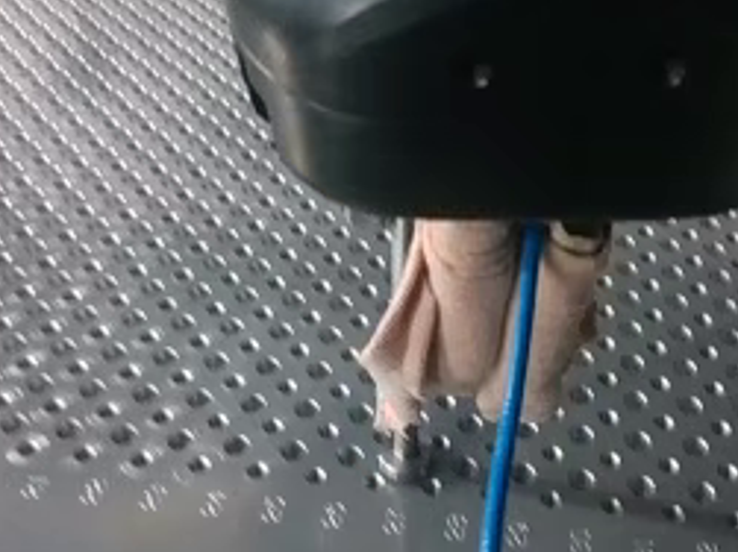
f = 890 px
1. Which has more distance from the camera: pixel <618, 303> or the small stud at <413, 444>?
pixel <618, 303>
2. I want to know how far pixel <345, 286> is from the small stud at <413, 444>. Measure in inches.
4
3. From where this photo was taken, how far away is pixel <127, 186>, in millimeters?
446
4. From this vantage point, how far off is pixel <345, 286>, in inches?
15
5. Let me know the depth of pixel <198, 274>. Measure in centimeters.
39
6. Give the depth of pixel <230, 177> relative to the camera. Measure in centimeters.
45
